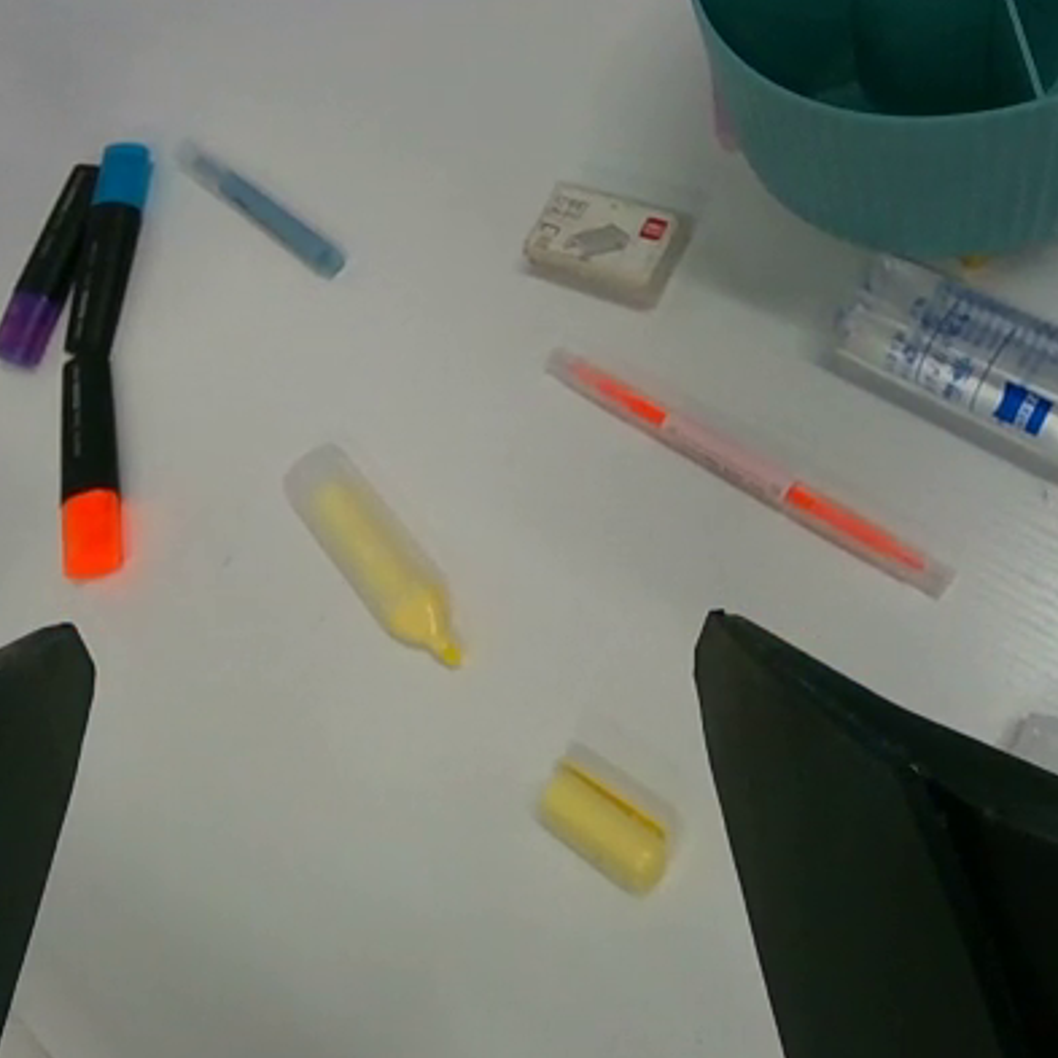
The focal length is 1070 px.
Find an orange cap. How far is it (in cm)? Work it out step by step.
Position in the image: (90, 512)
Edges: (92, 491), (92, 577)
Size in the image = 577 - 491 = 86 px
True size ~ 3.6 cm
Depth = focal length * true size / size in the image = 1070 * 3.6 / 86 = 44.8 cm
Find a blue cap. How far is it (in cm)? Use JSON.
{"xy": [127, 168], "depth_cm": 50.3}
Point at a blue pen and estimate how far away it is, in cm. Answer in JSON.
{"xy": [216, 176], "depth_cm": 49.1}
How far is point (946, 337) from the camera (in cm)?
31.1
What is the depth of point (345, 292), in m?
0.442
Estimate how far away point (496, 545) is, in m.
0.381
